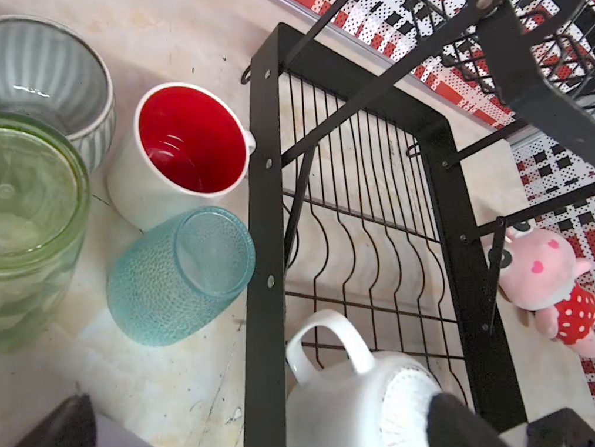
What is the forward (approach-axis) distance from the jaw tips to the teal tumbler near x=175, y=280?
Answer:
Still 11.2 cm.
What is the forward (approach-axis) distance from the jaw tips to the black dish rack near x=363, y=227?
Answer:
Still 30.2 cm.
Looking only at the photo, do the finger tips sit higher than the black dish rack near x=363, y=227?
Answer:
No.
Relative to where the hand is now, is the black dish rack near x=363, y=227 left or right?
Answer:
For the black dish rack near x=363, y=227, it's right.
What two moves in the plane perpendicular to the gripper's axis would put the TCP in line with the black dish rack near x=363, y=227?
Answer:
Move the gripper 11.4 cm to the right and 13.5 cm down.
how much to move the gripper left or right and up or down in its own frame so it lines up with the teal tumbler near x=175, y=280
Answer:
Aligning the claw with the teal tumbler near x=175, y=280 in the gripper's frame takes 4.5 cm to the left and 5.1 cm down.
